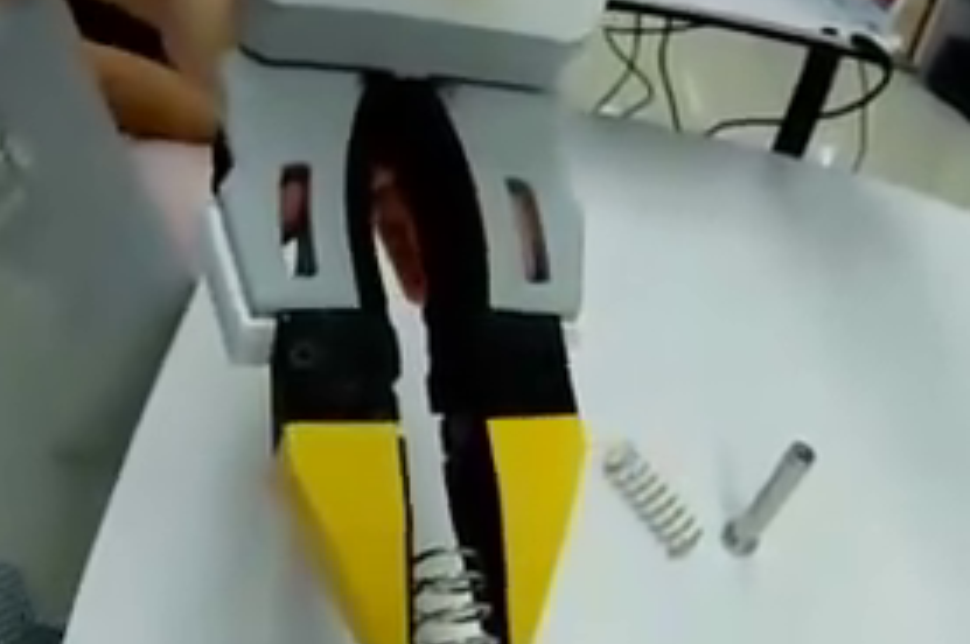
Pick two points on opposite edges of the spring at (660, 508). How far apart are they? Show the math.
True span ≈ 5.4 cm
Edge pixels: (609, 447), (692, 547)
Apparent span = √((692 - 609)² + (547 - 447)²) = 130 px
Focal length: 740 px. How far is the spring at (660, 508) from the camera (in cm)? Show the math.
Depth = focal length · true span / apparent span = 740 · 5.4 / 130 = 30.7 cm
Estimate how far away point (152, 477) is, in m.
0.27
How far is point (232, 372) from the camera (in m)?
0.32
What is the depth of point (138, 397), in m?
0.31
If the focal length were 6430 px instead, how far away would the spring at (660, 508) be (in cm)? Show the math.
Depth = focal length · true span / apparent span = 6430 · 5.4 / 130 = 267.1 cm
